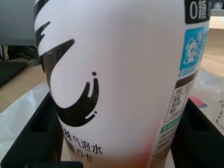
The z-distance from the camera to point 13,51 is 58.1 centimetres.
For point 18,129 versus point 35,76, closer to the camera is point 18,129.
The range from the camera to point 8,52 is 57.7 centimetres.
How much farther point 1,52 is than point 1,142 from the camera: 45.2 centimetres.
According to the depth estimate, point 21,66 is 53.1 centimetres from the camera.
